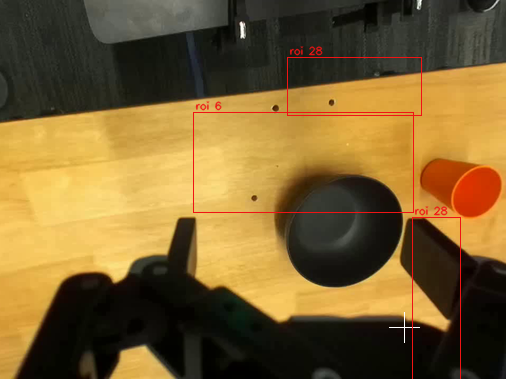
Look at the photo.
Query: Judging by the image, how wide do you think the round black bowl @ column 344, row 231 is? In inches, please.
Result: The physical width of the round black bowl @ column 344, row 231 comes out to 6.8 inches.
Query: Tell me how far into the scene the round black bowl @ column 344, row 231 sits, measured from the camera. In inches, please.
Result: The round black bowl @ column 344, row 231 has a depth from the camera of 23.8 inches.
